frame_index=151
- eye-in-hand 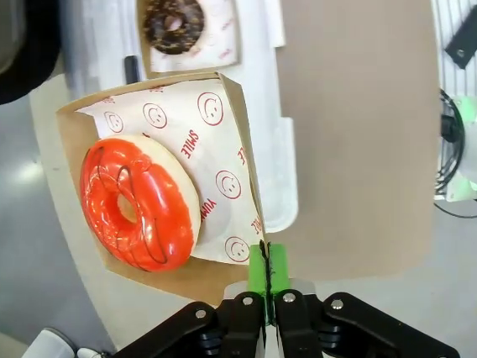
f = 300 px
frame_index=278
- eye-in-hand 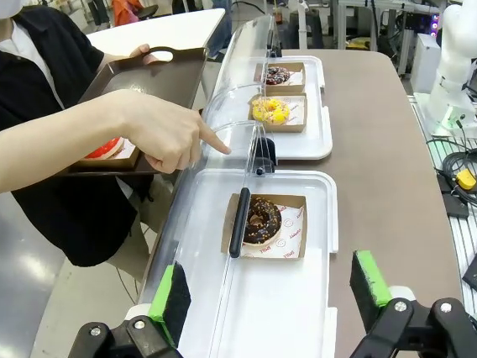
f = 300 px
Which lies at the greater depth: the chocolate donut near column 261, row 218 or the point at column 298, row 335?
the chocolate donut near column 261, row 218
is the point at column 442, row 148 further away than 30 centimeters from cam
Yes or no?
yes
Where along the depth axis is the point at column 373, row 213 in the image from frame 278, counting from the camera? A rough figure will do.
56 centimeters
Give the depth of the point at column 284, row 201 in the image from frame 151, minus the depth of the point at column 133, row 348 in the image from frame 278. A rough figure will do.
38 centimeters
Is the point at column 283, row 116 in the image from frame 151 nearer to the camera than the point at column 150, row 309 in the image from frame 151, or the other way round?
the point at column 283, row 116 in the image from frame 151
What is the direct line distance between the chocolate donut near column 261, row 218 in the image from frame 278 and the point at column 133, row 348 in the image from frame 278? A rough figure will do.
47 centimeters
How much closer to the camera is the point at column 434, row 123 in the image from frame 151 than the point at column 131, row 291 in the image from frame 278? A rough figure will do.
103 centimeters
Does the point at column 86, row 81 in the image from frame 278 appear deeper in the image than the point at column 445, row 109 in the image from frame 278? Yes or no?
no
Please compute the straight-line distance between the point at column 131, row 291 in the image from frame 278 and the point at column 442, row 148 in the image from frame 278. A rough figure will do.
152 centimeters
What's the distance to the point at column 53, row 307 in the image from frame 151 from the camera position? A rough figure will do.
210 centimeters
